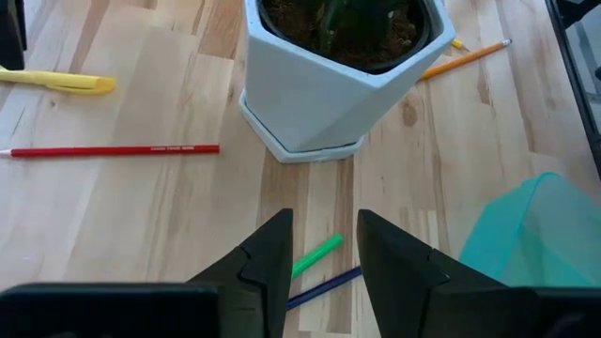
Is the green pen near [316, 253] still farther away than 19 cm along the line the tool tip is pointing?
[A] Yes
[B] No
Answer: [B]
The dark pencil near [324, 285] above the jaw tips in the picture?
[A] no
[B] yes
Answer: [A]
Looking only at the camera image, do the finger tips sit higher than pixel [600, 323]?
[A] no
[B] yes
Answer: [B]
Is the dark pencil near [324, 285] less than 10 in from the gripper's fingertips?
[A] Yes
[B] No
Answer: [A]
